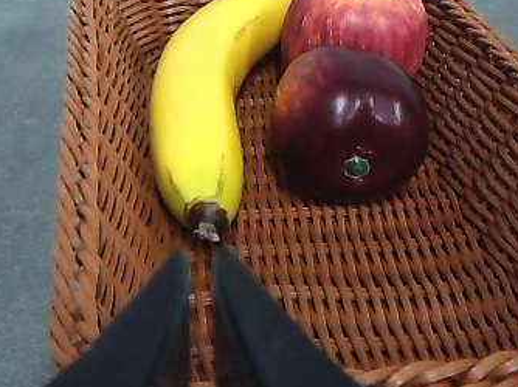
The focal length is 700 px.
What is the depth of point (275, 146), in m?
0.300
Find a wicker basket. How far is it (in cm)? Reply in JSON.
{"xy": [509, 293], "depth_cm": 26.0}
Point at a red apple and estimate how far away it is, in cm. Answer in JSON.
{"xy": [351, 3], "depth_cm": 32.2}
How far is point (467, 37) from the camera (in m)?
0.328
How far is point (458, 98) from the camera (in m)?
0.322
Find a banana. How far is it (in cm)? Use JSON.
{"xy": [207, 61], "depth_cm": 32.0}
